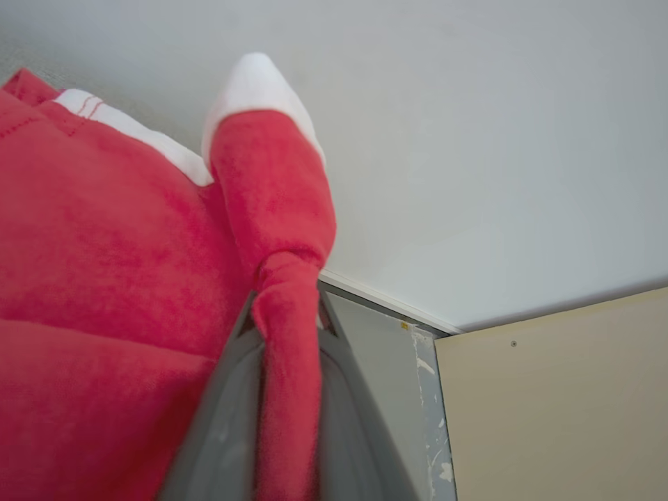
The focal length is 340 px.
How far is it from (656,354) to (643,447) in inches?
6.03

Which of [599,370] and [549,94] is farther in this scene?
[599,370]

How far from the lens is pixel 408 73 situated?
346 millimetres

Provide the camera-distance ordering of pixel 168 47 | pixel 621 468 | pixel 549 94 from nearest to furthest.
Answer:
pixel 168 47 < pixel 549 94 < pixel 621 468

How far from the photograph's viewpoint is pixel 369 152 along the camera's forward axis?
418mm

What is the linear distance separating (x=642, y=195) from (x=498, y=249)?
0.187 meters

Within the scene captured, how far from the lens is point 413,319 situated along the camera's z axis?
79.6 centimetres

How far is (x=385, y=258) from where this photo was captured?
1.933 feet

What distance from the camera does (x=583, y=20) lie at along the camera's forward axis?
31.5cm

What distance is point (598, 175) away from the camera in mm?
457

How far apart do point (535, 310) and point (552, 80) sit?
1.778 ft

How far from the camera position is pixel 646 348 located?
605mm

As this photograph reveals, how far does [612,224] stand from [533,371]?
1.116 feet

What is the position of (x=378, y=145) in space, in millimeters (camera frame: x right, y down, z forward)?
(50, -121, 410)

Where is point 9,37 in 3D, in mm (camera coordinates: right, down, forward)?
(-300, -200, 287)

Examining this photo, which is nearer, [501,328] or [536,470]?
[536,470]

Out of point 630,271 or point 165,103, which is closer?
point 165,103

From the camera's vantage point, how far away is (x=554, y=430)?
2.109 feet

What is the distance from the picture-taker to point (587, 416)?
616 mm

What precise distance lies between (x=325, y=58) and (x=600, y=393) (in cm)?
71.0

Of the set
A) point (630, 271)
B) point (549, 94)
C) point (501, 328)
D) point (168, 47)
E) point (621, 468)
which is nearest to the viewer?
point (168, 47)

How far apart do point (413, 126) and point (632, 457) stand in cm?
62.7

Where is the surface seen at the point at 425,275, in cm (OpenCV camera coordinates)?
(16.4, 4.6, 63.8)
